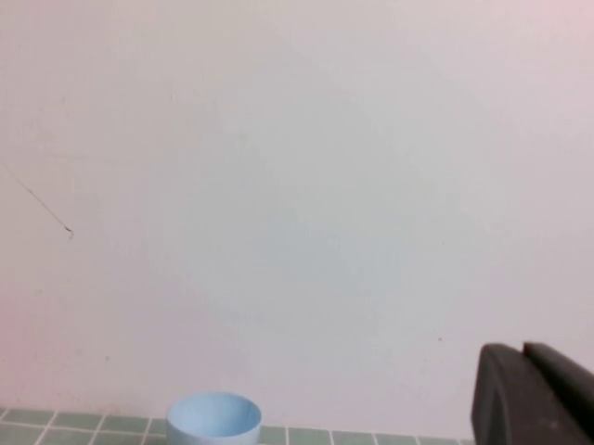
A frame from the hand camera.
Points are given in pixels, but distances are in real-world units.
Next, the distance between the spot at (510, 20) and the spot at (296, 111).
Straight line: 22.9 centimetres.
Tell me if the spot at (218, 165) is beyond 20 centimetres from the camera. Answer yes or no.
yes
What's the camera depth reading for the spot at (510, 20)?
It's roughly 55.8 centimetres from the lens.
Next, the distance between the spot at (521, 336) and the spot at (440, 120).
They're about 25.6 centimetres apart.
